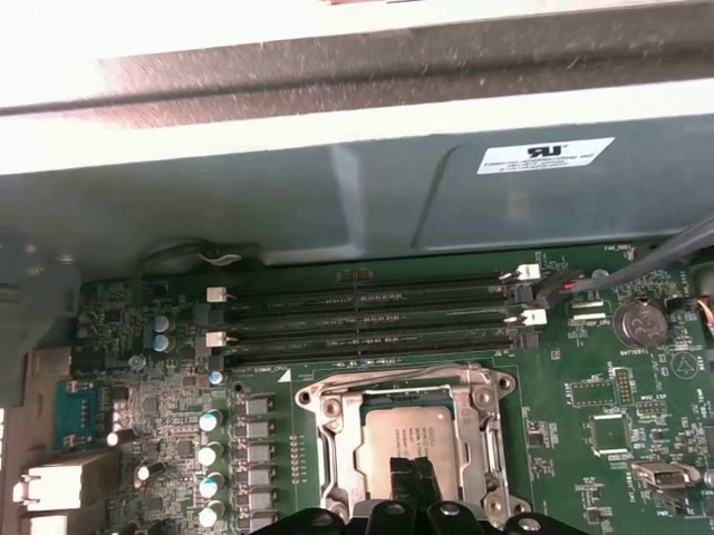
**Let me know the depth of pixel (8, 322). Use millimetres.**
about 150 mm

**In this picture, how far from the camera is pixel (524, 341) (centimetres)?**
about 19.2 cm

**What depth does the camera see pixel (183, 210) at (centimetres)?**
about 14.5 cm

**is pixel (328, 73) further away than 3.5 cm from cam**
yes

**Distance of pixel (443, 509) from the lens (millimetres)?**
about 98 mm

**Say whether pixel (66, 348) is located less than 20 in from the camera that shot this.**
yes

